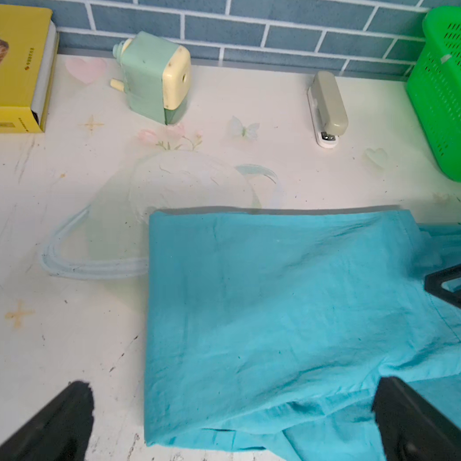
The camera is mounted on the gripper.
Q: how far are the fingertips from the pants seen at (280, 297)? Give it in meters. 0.21
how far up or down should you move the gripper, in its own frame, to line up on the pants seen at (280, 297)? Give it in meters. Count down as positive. 0.12
